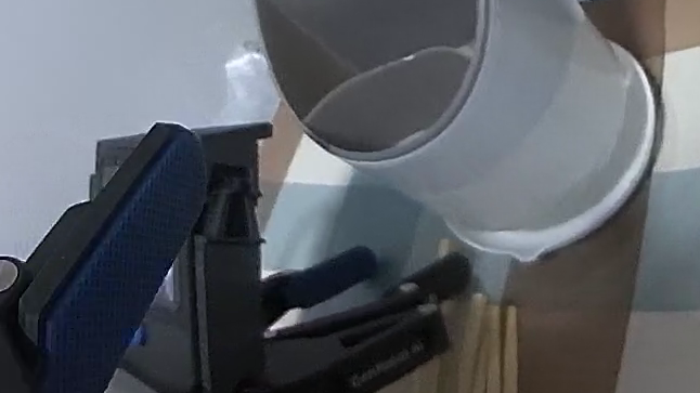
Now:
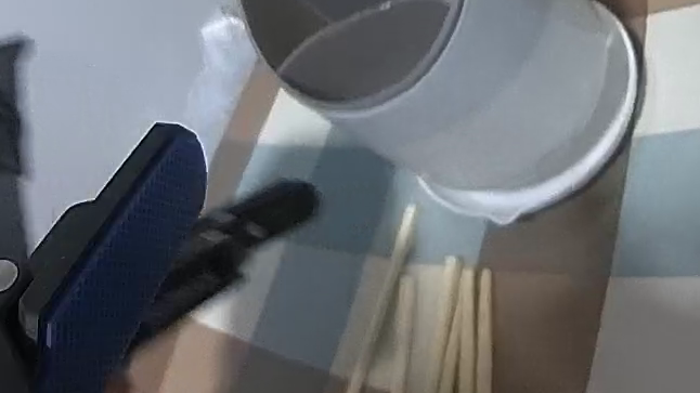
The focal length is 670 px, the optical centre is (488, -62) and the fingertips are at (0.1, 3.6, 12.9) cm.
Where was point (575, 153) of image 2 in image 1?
[597, 191]
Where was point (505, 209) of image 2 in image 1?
[529, 247]
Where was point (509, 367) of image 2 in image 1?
out of view
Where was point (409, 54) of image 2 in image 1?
[432, 104]
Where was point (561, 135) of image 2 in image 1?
[583, 175]
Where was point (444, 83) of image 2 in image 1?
[468, 131]
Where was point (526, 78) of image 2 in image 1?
[547, 122]
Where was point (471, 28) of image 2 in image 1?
[493, 77]
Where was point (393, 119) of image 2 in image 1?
[419, 166]
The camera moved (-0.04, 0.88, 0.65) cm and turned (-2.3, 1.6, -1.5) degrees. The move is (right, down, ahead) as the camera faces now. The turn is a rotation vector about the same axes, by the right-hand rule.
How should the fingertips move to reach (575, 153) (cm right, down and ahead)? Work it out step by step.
In image 1: (597, 191)
Lens distortion: too large to triangulate
Depth ~ 25.3 cm
Right of the camera ~ 3.4 cm
Down from the camera ~ 8.5 cm
From the fingertips = (right, down, depth) - fingertips = (3.4, 8.5, 25.3) - (0.1, 3.6, 12.9) = (3.3, 4.9, 12.4) cm
Between the fingers? no
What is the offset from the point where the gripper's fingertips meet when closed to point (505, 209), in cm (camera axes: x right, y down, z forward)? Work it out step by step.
In image 1: (529, 247)
Lens distortion: too large to triangulate
Depth ~ 25.7 cm
Right of the camera ~ 0.7 cm
Down from the camera ~ 11.1 cm
From the fingertips = (right, down, depth) - fingertips = (0.7, 11.1, 25.7) - (0.1, 3.6, 12.9) = (0.6, 7.5, 12.8) cm
Between the fingers? no
